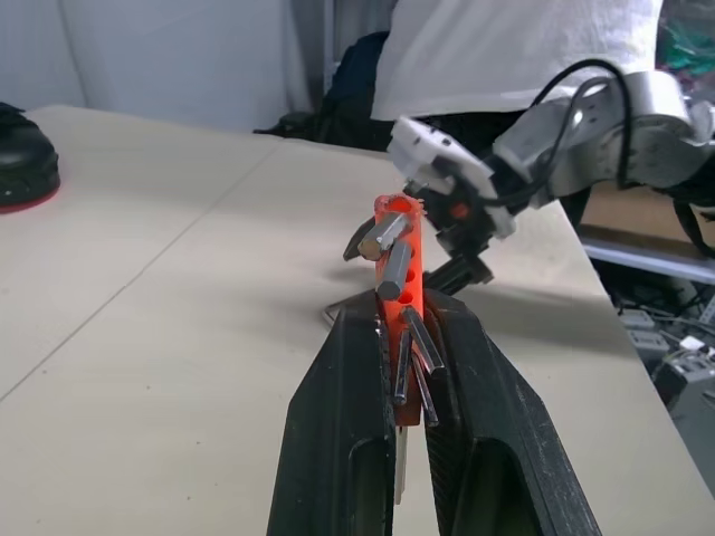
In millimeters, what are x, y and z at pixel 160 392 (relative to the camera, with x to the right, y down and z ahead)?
(-114, 70, 252)

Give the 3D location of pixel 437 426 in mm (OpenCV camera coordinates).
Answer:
(12, 24, 69)

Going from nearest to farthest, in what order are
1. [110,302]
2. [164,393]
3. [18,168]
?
1. [164,393]
2. [110,302]
3. [18,168]

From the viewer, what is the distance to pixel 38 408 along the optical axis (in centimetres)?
23.6

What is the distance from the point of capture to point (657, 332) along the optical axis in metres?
1.202

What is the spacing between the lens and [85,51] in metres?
0.856

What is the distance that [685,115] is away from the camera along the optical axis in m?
0.258

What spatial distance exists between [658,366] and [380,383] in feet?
4.380

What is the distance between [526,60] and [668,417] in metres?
0.469

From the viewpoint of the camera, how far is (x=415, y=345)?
0.253ft

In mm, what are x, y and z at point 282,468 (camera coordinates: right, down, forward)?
(-11, 27, 61)

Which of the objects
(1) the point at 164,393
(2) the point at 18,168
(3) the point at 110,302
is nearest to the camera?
(1) the point at 164,393

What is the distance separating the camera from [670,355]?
1.128 metres

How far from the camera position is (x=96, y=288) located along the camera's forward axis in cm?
32.7

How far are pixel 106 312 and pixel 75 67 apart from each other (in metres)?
0.801

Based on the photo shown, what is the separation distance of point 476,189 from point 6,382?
294 millimetres

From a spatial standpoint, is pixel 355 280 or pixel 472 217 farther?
pixel 355 280

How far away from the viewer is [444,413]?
67 millimetres

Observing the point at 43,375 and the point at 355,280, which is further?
the point at 355,280

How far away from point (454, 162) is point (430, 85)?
437 mm

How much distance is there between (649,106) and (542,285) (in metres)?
0.174

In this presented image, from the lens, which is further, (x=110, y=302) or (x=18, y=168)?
(x=18, y=168)

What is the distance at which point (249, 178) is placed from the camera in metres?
0.529
